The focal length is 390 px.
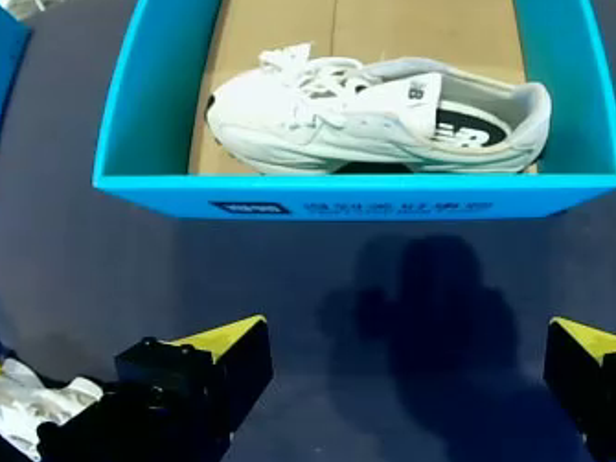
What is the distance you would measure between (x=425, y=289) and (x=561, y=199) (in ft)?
0.483

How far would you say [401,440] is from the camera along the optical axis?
32.8 cm

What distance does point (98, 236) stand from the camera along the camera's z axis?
407 mm

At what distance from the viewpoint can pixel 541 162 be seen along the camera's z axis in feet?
1.053

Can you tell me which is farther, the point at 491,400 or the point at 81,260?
the point at 81,260

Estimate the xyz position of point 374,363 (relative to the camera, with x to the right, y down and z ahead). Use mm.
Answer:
(56, 123, 341)

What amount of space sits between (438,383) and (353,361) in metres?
0.081

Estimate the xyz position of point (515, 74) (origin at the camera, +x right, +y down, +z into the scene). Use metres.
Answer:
(0.212, -0.164, 0.338)

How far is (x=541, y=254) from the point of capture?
12.65 inches

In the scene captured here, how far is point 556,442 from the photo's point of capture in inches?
11.69

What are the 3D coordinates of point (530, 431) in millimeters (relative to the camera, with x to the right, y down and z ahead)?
(204, 211, 305)

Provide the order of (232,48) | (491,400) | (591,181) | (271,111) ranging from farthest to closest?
(232,48)
(491,400)
(271,111)
(591,181)

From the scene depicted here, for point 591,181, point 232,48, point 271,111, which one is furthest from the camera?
point 232,48

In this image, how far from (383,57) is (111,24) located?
39.5 cm

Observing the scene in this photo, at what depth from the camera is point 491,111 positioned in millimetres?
283

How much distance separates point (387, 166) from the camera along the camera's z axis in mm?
299

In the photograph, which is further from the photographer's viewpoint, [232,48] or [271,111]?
[232,48]

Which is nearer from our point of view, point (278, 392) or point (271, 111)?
point (271, 111)

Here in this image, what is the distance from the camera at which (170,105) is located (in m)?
0.341

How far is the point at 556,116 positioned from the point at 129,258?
0.451m

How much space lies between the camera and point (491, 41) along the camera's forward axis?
13.60 inches

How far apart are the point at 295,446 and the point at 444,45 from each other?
439 millimetres

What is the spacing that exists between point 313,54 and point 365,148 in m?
0.167
